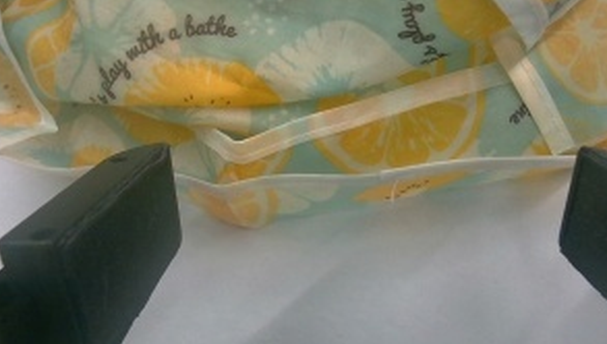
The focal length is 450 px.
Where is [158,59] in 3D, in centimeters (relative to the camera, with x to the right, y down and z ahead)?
(-3.7, -2.9, 12.0)

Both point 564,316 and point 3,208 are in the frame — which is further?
point 3,208

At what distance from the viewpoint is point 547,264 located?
11.4 cm

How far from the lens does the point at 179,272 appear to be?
13.1cm

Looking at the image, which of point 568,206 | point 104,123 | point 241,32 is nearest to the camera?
point 568,206

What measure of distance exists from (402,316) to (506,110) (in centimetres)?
6.6

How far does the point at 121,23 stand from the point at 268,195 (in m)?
0.058

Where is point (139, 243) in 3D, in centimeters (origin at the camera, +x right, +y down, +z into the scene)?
(-2.9, 1.3, 8.2)

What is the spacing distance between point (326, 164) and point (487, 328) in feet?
0.192

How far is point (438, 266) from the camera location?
0.391ft

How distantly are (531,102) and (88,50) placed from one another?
0.124m

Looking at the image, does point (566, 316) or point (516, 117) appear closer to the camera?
point (566, 316)

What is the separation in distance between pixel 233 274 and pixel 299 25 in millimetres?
70

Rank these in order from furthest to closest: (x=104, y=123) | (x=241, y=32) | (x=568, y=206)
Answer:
1. (x=104, y=123)
2. (x=241, y=32)
3. (x=568, y=206)

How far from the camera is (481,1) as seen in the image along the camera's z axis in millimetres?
98

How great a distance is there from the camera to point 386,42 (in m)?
0.110

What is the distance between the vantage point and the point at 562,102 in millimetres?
129

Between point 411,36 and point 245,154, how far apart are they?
5.1 centimetres

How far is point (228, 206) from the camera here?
4.68 inches

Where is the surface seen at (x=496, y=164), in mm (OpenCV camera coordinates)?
(49, -2, 110)

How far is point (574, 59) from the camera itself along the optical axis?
0.132 meters

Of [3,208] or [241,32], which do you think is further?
[3,208]

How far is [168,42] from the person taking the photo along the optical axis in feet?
0.392
